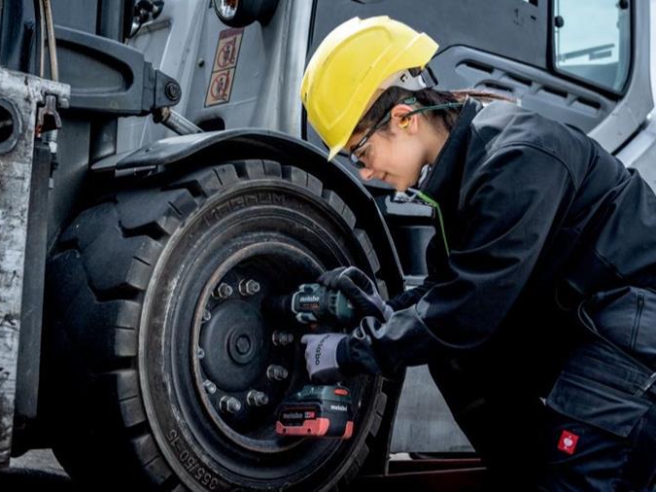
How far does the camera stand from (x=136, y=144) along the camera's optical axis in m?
4.46

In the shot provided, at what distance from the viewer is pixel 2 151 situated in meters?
2.39

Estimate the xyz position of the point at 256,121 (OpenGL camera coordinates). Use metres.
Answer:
(-0.28, 0.48, -3.91)

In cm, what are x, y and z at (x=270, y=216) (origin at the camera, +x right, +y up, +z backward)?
(-17, 9, -307)

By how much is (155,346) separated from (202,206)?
0.41m

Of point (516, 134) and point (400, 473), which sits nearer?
point (516, 134)

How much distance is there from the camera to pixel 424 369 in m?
3.71

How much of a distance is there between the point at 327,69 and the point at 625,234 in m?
0.96

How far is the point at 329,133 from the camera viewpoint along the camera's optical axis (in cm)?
295

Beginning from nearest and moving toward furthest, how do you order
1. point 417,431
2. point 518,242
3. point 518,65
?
point 518,242
point 417,431
point 518,65

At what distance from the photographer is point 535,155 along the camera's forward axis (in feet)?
8.64

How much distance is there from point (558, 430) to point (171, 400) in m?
1.04

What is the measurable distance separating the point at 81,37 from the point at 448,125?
1.09 m

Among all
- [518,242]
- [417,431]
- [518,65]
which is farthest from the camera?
[518,65]

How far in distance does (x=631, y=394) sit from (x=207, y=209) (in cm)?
125

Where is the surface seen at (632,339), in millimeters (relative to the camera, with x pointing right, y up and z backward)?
(814, -251, -2738)

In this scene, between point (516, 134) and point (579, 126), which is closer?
point (516, 134)

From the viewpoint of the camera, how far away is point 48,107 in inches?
98.9

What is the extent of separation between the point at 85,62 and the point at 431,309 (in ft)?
4.00

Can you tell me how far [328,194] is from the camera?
10.7 feet

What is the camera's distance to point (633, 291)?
278 cm

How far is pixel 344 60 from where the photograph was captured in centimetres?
294

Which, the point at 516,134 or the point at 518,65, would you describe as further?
the point at 518,65
